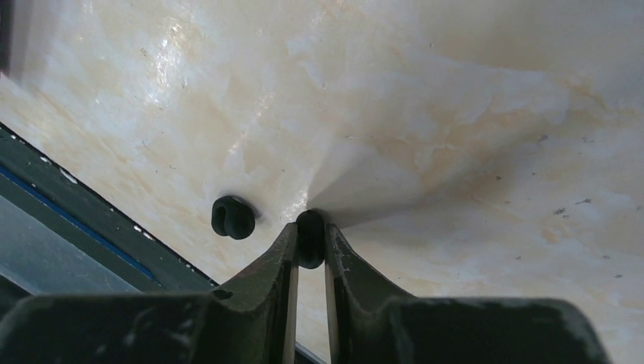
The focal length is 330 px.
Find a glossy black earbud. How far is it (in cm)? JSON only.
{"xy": [310, 231], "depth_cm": 14.6}
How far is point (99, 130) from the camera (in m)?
0.177
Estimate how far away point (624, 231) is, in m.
0.101
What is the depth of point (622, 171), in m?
0.090
